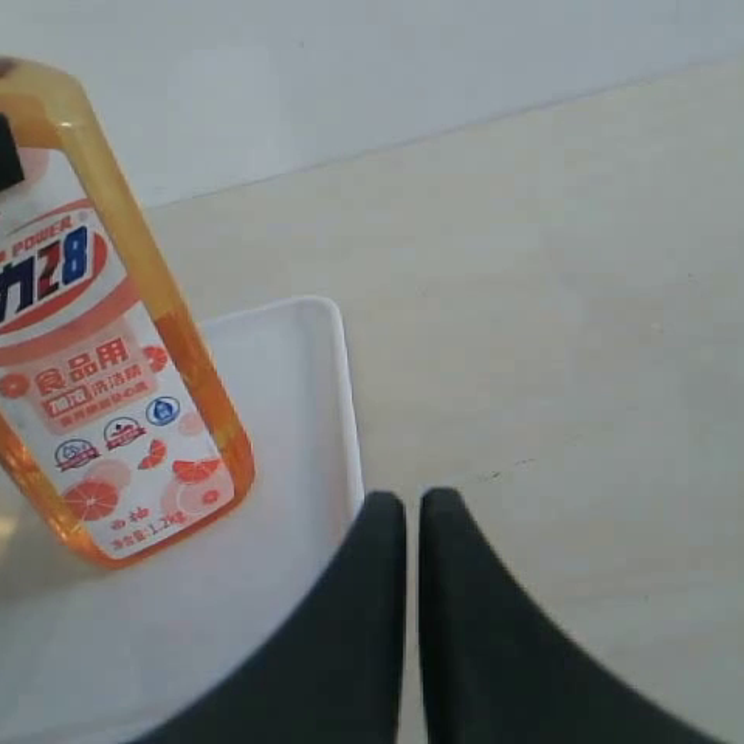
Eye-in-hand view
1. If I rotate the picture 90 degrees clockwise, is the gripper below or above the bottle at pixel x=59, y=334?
below
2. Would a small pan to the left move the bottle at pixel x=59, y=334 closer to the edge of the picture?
no
